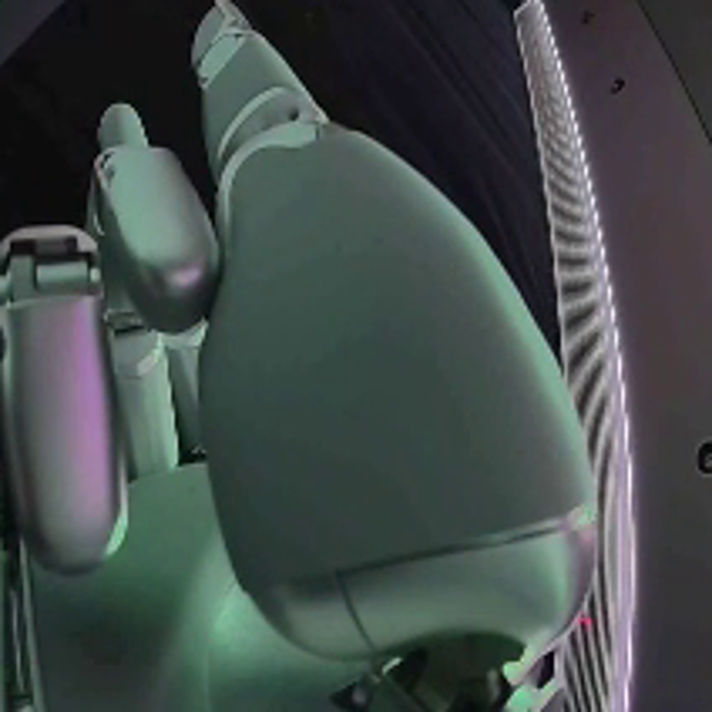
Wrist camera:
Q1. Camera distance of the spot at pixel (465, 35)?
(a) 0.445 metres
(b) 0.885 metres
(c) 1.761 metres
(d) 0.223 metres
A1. c

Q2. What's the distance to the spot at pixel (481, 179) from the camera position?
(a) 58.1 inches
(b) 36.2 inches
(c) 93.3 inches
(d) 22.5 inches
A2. a

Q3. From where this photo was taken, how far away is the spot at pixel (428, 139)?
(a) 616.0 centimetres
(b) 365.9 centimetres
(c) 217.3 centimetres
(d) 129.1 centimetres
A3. d

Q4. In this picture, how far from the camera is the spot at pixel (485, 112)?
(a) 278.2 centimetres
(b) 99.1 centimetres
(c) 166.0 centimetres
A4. c

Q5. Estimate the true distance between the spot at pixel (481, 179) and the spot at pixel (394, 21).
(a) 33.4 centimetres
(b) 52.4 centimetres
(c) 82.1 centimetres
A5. b

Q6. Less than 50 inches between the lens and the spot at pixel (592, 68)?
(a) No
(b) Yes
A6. a

